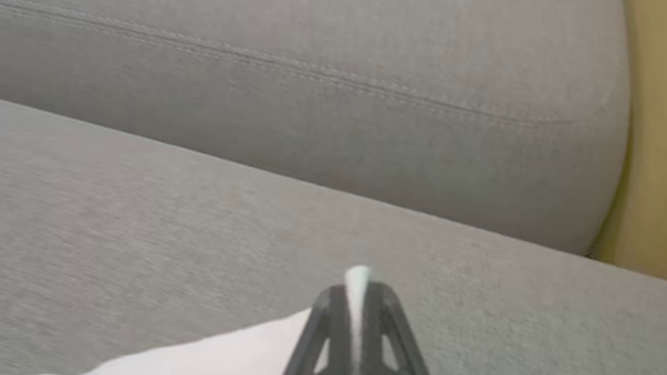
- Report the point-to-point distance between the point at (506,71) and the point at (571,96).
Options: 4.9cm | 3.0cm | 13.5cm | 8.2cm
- 4.9cm
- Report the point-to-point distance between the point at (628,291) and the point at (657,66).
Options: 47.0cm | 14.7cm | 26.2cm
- 26.2cm
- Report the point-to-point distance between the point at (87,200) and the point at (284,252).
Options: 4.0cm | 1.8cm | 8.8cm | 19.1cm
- 8.8cm
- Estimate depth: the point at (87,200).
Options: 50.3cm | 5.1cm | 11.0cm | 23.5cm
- 23.5cm
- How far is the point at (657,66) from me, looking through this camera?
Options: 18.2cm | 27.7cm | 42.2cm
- 42.2cm
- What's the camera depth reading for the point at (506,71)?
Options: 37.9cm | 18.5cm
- 37.9cm
